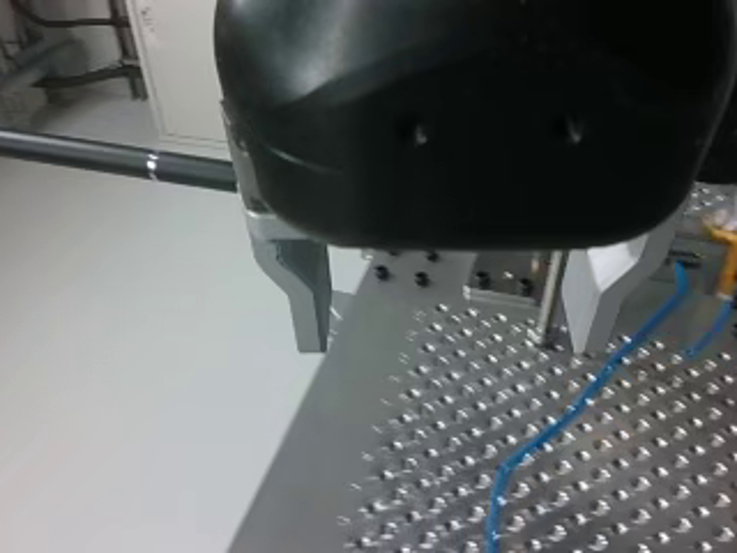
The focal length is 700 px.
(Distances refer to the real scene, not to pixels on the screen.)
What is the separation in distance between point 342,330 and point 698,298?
0.25m

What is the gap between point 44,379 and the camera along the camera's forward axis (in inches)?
54.12

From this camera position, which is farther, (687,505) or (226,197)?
(226,197)

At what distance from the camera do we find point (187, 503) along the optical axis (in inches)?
45.61

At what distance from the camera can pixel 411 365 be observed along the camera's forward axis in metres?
0.43

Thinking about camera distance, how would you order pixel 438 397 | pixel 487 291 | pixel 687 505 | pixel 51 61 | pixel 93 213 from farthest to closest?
pixel 51 61 → pixel 93 213 → pixel 487 291 → pixel 438 397 → pixel 687 505

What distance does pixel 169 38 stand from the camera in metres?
1.85

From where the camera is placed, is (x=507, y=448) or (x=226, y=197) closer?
(x=507, y=448)

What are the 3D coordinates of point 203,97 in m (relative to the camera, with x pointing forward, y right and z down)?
(1.944, -0.448, -0.486)

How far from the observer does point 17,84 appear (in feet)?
6.65

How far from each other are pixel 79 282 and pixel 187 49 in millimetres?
681

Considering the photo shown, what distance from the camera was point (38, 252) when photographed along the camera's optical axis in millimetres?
1687

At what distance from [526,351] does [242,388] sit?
0.99 meters

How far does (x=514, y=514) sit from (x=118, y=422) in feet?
3.56

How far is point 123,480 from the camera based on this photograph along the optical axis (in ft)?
3.92

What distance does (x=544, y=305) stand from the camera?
43.2 cm

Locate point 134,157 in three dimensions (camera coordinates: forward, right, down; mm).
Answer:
(687, -224, -114)

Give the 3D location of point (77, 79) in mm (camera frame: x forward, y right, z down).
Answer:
(2166, -875, -592)

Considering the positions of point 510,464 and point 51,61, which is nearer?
point 510,464

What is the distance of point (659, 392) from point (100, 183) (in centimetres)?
177.4

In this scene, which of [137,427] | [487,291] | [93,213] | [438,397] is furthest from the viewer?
[93,213]

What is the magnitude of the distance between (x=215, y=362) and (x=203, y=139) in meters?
0.86

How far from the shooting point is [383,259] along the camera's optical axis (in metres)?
0.52
